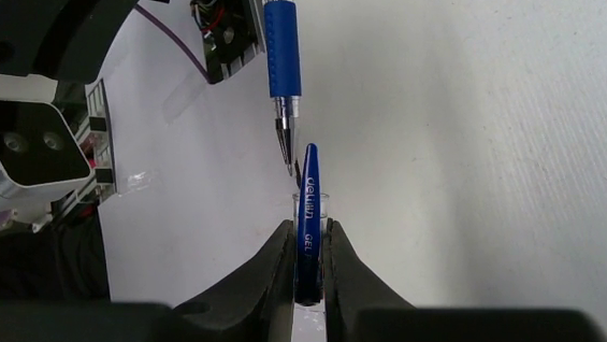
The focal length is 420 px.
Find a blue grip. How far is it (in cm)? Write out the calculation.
Location: (280, 13)
Endpoints: (279, 1), (286, 96)
Apparent size = √((286 − 279)² + (96 − 1)²) = 95 px
True size ≈ 2.9 cm
Distance from the camera = focal length × true size / apparent size = 420 × 2.9 / 95 = 12.8 cm
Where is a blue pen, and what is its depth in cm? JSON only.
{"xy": [309, 236], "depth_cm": 12.0}
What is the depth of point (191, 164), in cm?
59.6
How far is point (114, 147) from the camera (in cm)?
80.9
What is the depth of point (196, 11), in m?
0.548
